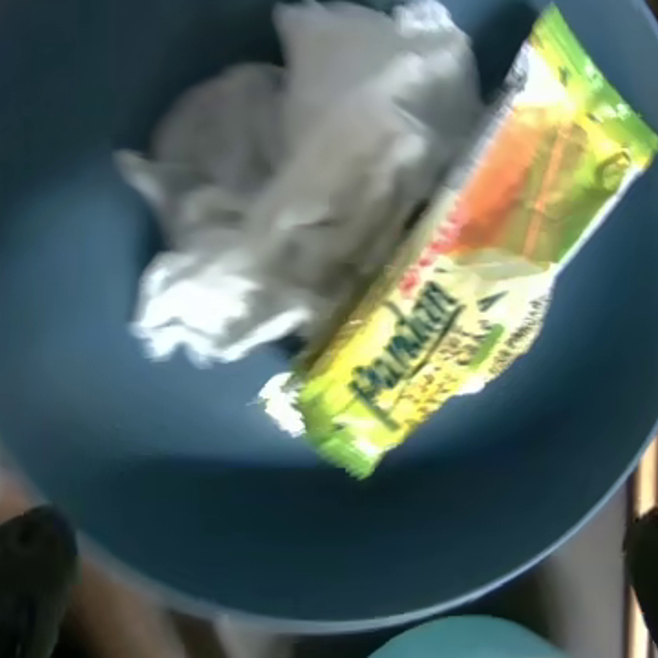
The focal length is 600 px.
Question: A point one quarter of the way from the crumpled white tissue toward the yellow-green wrapper lies on which side of the crumpled white tissue, right or left?
Answer: Right

Question: Pushing the yellow-green wrapper over toward the crumpled white tissue: right or left, camera view?
Answer: Left

